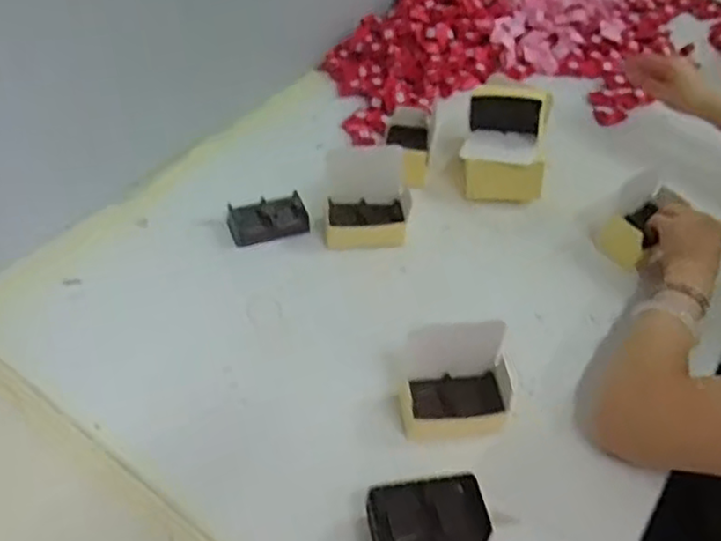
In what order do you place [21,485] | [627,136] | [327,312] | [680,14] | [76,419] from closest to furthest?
[21,485] → [76,419] → [327,312] → [627,136] → [680,14]

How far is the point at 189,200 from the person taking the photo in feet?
2.881

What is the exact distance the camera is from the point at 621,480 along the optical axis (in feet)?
2.108

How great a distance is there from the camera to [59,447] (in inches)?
24.44

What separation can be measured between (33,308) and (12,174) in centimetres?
14.3

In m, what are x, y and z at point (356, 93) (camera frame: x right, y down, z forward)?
(-0.005, -0.263, 1.030)

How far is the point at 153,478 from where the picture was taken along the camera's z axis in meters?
0.616

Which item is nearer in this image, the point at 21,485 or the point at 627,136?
the point at 21,485

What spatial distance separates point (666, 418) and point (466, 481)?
202 mm

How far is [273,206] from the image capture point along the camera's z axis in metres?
0.838

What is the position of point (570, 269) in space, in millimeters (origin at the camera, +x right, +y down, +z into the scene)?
(247, -2, 821)

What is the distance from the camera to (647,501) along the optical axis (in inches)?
25.00

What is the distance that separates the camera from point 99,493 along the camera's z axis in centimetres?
59.4

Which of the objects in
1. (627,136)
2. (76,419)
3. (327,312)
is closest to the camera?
(76,419)

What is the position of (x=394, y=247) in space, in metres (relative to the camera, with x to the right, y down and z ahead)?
(0.041, -0.028, 0.833)

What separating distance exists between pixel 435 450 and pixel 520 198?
0.382 meters

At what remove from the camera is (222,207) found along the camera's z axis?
2.822 ft

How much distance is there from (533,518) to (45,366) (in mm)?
488

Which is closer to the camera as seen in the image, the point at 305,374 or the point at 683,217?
the point at 305,374

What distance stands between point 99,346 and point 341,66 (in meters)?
0.586

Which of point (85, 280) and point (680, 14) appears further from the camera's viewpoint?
point (680, 14)

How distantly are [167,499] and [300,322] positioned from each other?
230 mm

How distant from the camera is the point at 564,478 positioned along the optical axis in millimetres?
640
